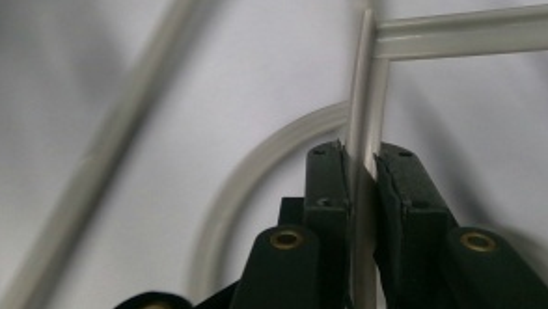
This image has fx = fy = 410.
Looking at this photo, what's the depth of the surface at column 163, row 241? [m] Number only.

0.160

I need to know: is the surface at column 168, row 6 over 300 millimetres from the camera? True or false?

False.

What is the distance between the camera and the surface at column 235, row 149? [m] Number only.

0.167

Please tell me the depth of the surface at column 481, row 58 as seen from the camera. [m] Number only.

0.162

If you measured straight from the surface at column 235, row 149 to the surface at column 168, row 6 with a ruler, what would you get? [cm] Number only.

8.2

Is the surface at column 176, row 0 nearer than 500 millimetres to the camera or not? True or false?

True.

